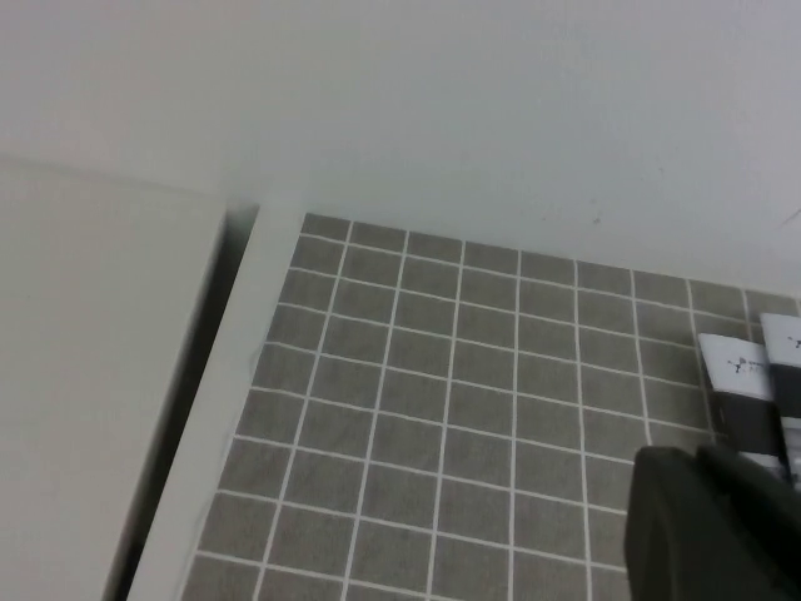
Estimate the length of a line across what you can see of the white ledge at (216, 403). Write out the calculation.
True span ≈ 3.5 cm
Opposite edges: (196, 397), (242, 412)
Span in the image = √((242 - 196)² + (412 - 397)²) = 48 px
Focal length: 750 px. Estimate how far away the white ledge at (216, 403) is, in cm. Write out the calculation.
Distance = focal length · true span / span in the image = 750 · 3.5 / 48 = 54.7 cm
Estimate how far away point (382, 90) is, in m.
0.58
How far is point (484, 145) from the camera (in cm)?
60.1
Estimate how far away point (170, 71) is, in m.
0.59
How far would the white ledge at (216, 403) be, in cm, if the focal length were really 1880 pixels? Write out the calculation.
Distance = focal length · true span / span in the image = 1880 · 3.5 / 48 = 137.1 cm
